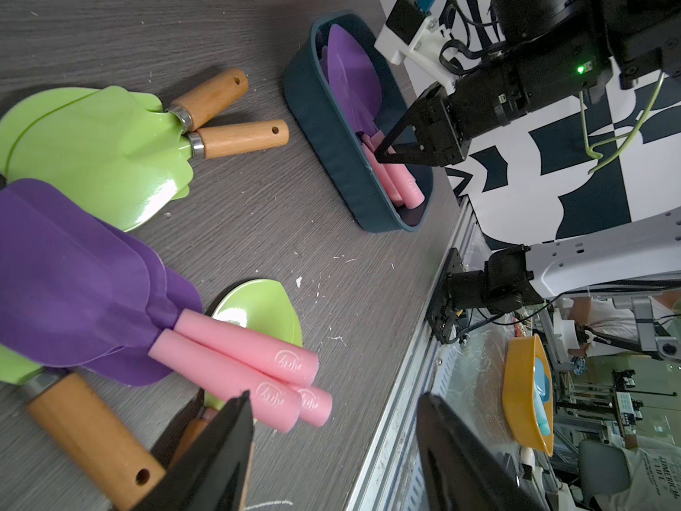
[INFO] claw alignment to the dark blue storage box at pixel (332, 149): right 0.2 inches; up 1.4 inches
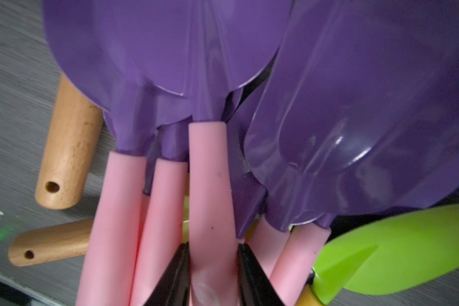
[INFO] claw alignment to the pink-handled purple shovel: left 0.2 inches; up 1.7 inches
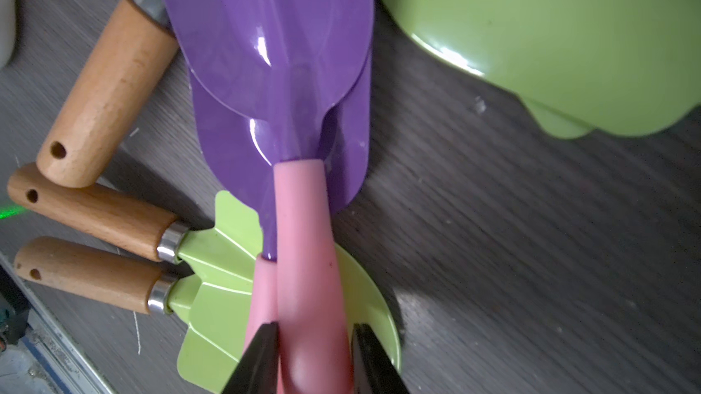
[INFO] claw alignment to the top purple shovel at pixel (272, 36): left 0.6 inches; up 3.4 inches
